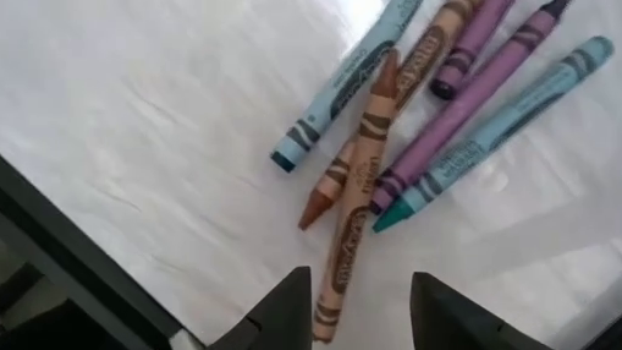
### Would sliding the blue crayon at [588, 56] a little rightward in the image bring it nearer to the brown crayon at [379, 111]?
no

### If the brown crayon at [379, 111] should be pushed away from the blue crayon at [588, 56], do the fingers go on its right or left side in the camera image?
right

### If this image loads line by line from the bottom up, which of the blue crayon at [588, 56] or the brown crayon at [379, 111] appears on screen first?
the brown crayon

